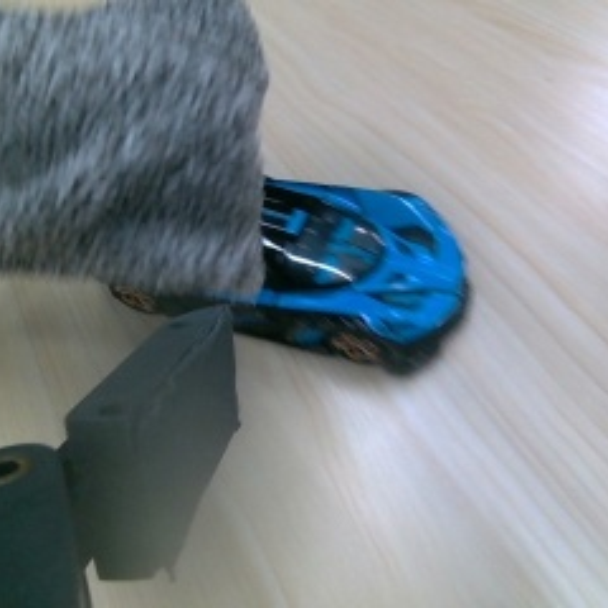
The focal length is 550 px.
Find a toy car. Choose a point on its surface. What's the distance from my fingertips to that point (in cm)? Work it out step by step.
Where the fingertips would meet: pixel (427, 345), depth ≈ 11.2 cm
Toy car: pixel (361, 300), depth ≈ 18.6 cm
Ahead = object depth - fingertip depth = 18.6 - 11.2 = 7.4 cm
Right of the fingertips ≈ -1.6 cm
Down from the fingertips ≈ -1.0 cm
Straight-line distance = √(ahead² + right² + down²) = √(7.4² + (-1.6)² + (-1.0)²) = 7.6 cm
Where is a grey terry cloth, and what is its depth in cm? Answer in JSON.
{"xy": [54, 150], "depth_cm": 11.9}
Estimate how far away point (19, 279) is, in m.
0.232
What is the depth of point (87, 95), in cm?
11.5
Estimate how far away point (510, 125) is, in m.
0.271
